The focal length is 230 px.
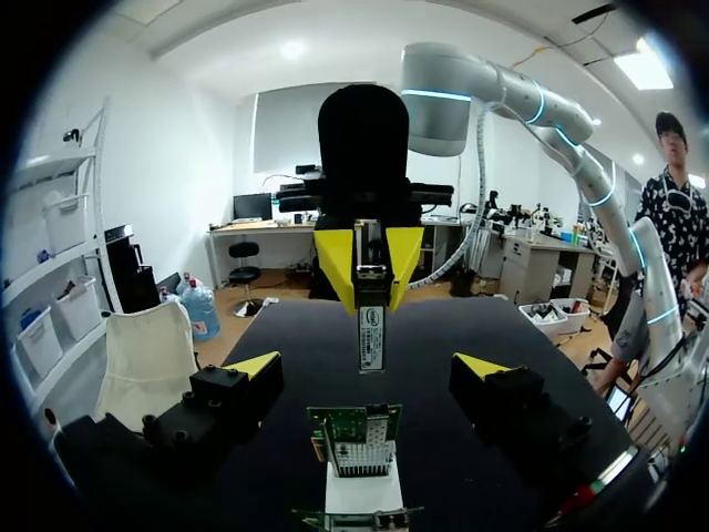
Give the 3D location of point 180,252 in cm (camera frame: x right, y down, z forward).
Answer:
(-186.2, -19.2, 179.4)

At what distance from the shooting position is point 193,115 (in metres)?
1.55

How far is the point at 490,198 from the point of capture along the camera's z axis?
1.98 metres

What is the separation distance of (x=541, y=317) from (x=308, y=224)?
2.34m

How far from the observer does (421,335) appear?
0.47 m

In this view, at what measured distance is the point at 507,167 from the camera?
8.275ft

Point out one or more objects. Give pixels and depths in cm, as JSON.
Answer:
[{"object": "end circuit card", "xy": [356, 438], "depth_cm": 14.8}]

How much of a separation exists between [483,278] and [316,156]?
2435 mm

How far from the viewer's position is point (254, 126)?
242.5cm

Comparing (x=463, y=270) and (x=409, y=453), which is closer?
(x=409, y=453)

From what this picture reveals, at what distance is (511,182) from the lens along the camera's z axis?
2.58 metres

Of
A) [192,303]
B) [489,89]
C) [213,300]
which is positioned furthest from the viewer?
[213,300]

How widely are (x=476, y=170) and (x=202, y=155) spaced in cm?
338.7

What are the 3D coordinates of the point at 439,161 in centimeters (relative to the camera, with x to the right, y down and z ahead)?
(93.4, -139.1, 261.6)

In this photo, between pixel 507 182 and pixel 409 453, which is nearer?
pixel 409 453

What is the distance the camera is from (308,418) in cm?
27.1

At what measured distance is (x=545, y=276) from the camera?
155.1cm

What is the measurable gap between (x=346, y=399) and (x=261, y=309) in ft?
1.17
